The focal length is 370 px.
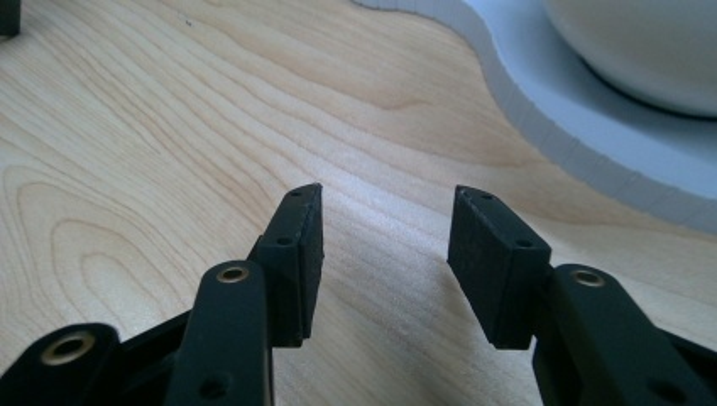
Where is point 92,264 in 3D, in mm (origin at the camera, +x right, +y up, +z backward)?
(-92, -21, -126)

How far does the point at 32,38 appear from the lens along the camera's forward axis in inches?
7.96

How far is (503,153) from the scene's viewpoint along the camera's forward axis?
136 millimetres

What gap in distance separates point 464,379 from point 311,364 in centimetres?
4.2

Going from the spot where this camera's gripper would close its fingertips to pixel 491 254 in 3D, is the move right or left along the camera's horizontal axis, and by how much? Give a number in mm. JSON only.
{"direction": "right", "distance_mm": 19}

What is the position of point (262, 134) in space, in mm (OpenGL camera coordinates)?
(-39, 28, -151)

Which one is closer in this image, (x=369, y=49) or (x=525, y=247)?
(x=525, y=247)

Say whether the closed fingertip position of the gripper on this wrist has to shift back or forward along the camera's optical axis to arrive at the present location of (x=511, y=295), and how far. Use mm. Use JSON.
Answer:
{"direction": "back", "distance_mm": 39}

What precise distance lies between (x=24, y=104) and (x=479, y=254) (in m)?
0.215

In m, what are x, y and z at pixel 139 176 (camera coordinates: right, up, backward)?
(-0.087, 0.010, -0.145)

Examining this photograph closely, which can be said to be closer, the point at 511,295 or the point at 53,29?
the point at 511,295

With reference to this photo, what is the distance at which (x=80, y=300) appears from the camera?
12.0cm

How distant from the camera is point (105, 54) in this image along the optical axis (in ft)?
0.619

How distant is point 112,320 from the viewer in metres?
0.115

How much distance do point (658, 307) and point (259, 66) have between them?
17.7 cm

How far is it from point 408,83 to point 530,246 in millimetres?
107

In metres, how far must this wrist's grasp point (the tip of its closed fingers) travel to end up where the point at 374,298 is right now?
0.023

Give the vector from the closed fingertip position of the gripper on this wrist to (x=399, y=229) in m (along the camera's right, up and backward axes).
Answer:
(0.005, -0.002, -0.012)

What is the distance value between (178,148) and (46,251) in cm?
5.8

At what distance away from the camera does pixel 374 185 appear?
0.439 feet

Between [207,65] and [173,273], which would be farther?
[207,65]

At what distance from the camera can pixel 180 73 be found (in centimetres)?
17.6

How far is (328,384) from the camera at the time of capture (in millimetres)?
101

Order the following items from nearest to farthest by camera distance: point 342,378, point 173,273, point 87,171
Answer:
1. point 342,378
2. point 173,273
3. point 87,171

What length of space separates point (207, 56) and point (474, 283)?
0.547 ft

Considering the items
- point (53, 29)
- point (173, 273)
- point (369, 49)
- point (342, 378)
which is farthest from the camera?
point (53, 29)

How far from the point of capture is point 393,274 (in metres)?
0.116
